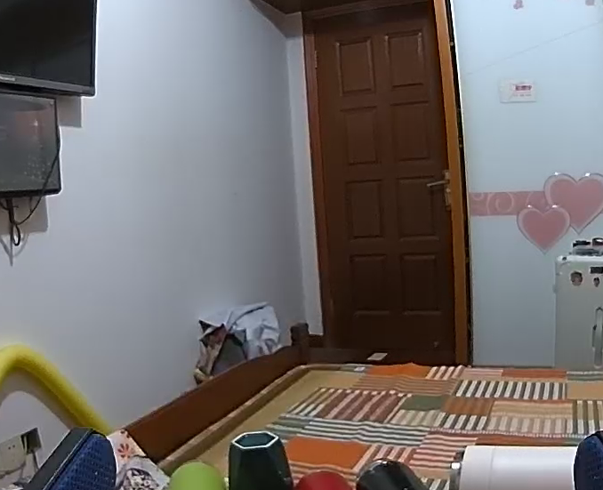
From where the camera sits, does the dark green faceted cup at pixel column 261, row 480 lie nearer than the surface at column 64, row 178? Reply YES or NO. YES
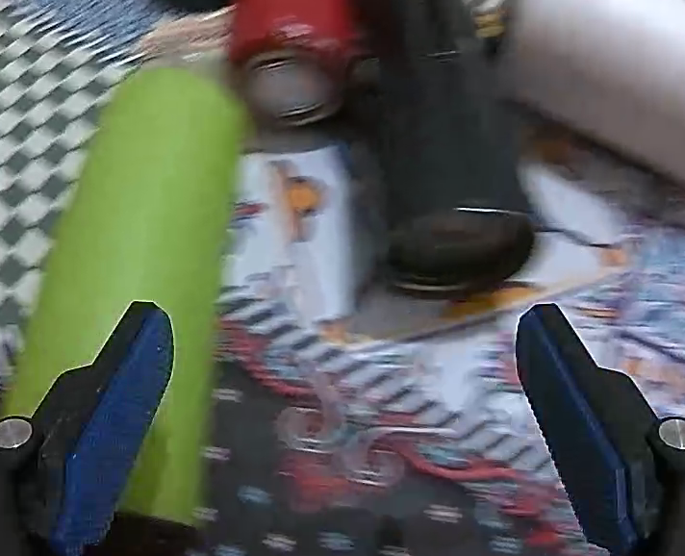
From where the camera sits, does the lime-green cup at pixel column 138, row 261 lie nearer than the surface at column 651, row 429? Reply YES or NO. NO
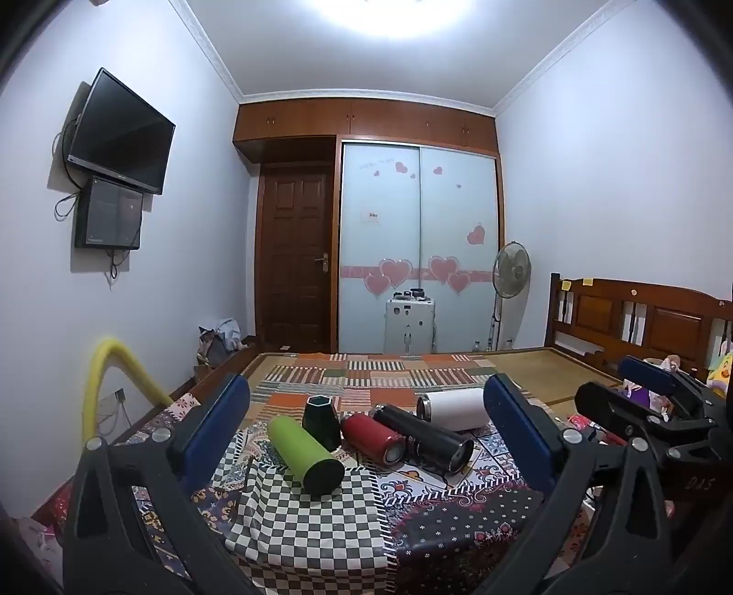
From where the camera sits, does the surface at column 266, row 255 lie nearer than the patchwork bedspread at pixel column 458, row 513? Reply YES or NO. NO
